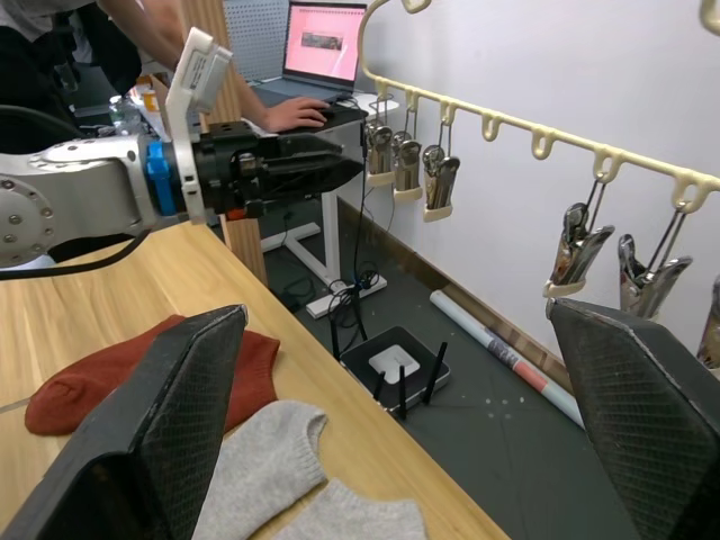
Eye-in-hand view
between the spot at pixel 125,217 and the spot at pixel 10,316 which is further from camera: the spot at pixel 10,316
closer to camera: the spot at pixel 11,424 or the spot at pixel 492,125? the spot at pixel 492,125
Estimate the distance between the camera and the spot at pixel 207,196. 29.3 centimetres
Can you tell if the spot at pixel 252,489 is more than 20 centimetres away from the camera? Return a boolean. true
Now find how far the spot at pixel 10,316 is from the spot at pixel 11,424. 19.9 centimetres
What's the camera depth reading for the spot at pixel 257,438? 37.5 centimetres
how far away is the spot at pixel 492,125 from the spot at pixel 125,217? 27.4 centimetres
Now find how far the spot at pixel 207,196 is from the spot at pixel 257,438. 21.2 centimetres
